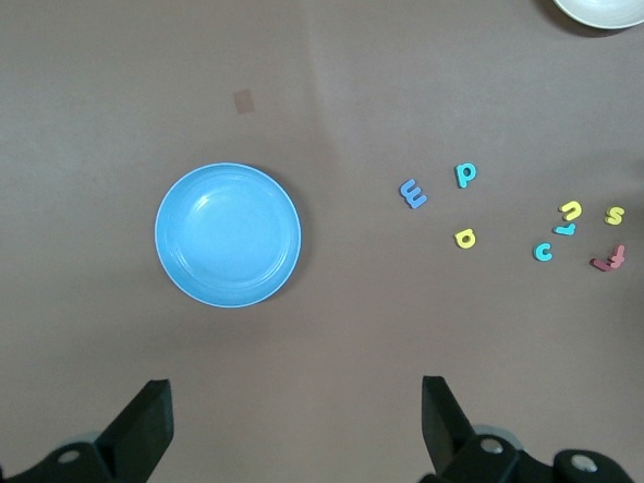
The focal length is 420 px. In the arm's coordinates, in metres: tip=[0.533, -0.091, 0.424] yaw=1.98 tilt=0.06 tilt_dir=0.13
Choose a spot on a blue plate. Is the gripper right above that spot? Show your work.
Blue plate: at (227, 236)
Where the gripper would land: (323, 226)
Gap right in the picture ≈ -0.134 m
Gap up in the picture ≈ -0.010 m
Picture right, in the arm's axes = (cos(yaw), sin(yaw)) = (cos(1.98), sin(1.98)) = (-0.398, 0.917)
Picture up, in the arm's axes = (-sin(yaw), cos(yaw)) = (-0.917, -0.398)
Move = gap right × picture right + gap up × picture up = -0.134 × (-0.398, 0.917) + (-0.010) × (-0.917, -0.398) = (0.063, -0.119) m
New position = tip + move = (0.533, -0.091) + (0.063, -0.119) = (0.596, -0.210) m
Distance to move = √(0.063² + (-0.119)²) = 0.135 m
Lined up (within 0.02 m)? 0.135 ≥ 0.02, so no
